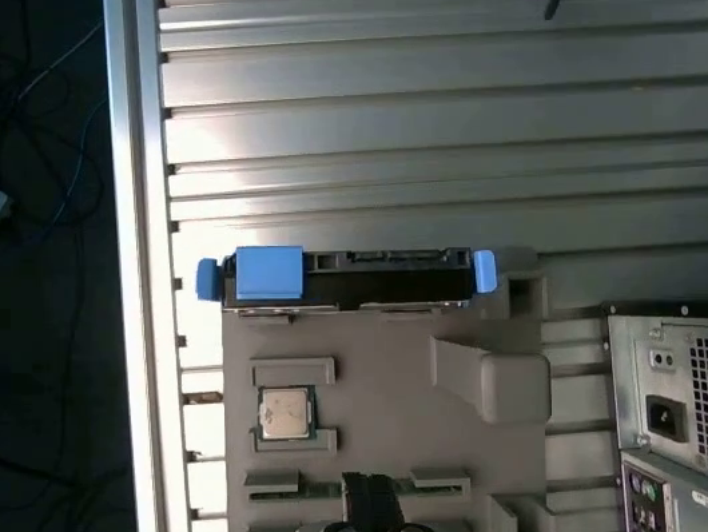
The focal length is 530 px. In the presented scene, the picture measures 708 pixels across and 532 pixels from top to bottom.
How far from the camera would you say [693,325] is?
1.003 feet

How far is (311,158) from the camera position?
1.228 feet

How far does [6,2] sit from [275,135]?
121.7cm

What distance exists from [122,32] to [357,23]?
0.17 m

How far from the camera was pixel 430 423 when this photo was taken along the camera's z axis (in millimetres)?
357

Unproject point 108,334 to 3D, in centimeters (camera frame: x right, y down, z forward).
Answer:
(-55.2, 15.5, 115.7)

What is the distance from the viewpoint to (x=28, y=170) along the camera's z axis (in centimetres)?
117.2

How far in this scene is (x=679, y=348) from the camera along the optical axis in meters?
0.32

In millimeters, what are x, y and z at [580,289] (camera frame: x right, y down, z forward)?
(159, 17, 377)

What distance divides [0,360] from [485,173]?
119.4 centimetres

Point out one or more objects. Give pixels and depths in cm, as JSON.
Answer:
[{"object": "ribbed counter", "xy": [438, 99], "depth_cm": 38.1}, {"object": "chip", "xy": [286, 413], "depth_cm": 34.2}, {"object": "grey fixture", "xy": [398, 416], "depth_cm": 35.6}, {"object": "disk", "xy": [353, 262], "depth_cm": 21.2}, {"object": "raised block", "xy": [492, 374], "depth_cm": 22.3}]

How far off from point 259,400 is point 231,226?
120 mm

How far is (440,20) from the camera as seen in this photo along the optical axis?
385 millimetres

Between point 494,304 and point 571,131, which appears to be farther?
point 571,131

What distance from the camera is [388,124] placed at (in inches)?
14.85

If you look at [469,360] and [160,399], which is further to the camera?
[160,399]

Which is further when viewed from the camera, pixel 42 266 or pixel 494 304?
pixel 42 266

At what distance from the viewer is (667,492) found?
1.014 ft
